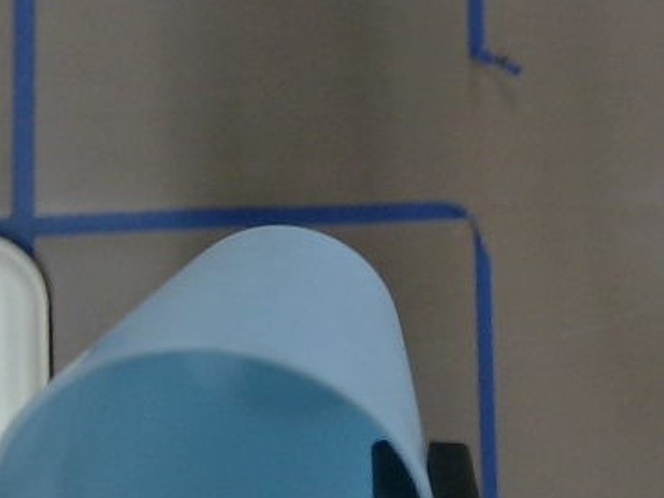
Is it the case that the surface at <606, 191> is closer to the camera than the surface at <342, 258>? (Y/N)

N.

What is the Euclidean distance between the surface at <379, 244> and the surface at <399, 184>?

3.4 cm.

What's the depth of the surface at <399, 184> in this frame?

45.1 cm.

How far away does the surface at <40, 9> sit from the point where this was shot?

40.2 cm.

